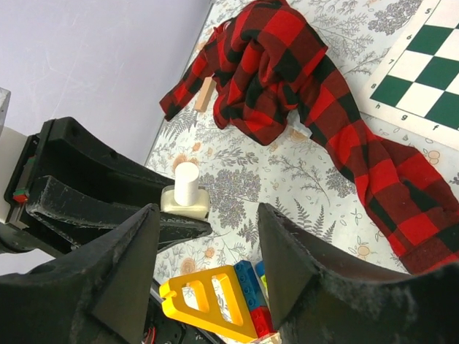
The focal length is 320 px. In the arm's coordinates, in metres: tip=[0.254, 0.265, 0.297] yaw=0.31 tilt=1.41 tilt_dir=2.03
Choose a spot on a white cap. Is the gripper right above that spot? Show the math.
White cap: at (186, 172)
Spot straight below the gripper: (395, 278)
Gap right in the picture ~ -0.035 m
Gap up in the picture ~ 0.039 m
Picture right, in the arm's axes = (cos(yaw), sin(yaw)) = (cos(0.31), sin(0.31)) = (0.952, 0.305)
Picture up, in the arm's axes = (-sin(yaw), cos(yaw)) = (-0.305, 0.952)
Move = gap right * picture right + gap up * picture up = -0.035 * (0.952, 0.305) + 0.039 * (-0.305, 0.952) = (-0.045, 0.026) m
Goal = tip + move = (0.254, 0.265) + (-0.045, 0.026) = (0.209, 0.291) m
Distance to move = sqrt((-0.045)**2 + 0.026**2) = 0.052 m
Lined up (within 0.02 m)? 0.052 >= 0.02, so no
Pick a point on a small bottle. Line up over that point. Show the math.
Small bottle: at (186, 198)
Spot straight below the gripper: (395, 278)
Gap right in the picture ~ -0.049 m
Gap up in the picture ~ 0.030 m
Picture right, in the arm's axes = (cos(yaw), sin(yaw)) = (cos(0.31), sin(0.31)) = (0.952, 0.305)
Picture up, in the arm's axes = (-sin(yaw), cos(yaw)) = (-0.305, 0.952)
Move = gap right * picture right + gap up * picture up = -0.049 * (0.952, 0.305) + 0.030 * (-0.305, 0.952) = (-0.056, 0.014) m
Goal = tip + move = (0.254, 0.265) + (-0.056, 0.014) = (0.198, 0.279) m
Distance to move = sqrt((-0.056)**2 + 0.014**2) = 0.058 m
Lined up already (within 0.02 m)? 0.058 >= 0.02, so no
